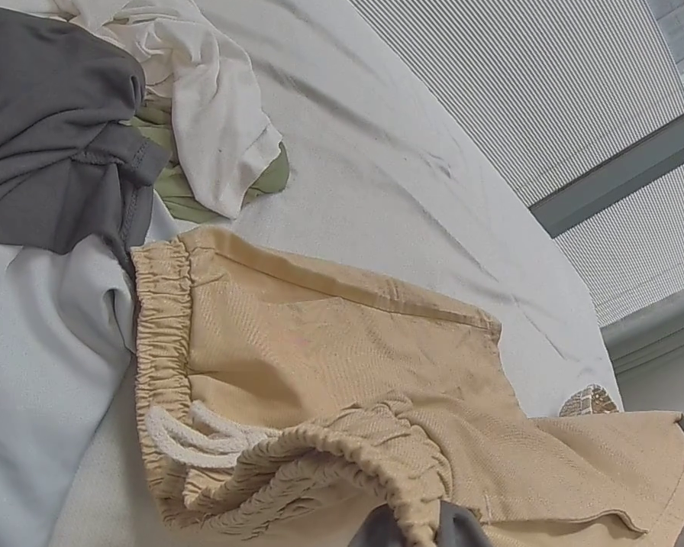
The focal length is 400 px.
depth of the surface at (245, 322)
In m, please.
0.224 metres
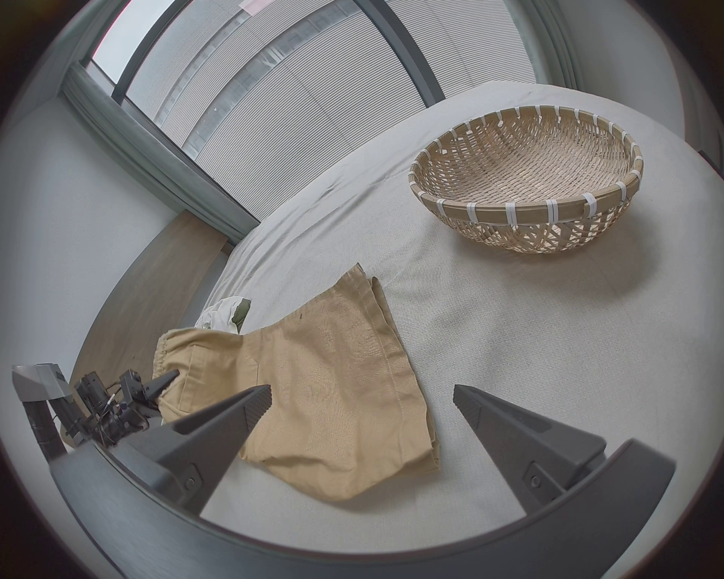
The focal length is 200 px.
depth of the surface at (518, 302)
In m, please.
0.141 metres
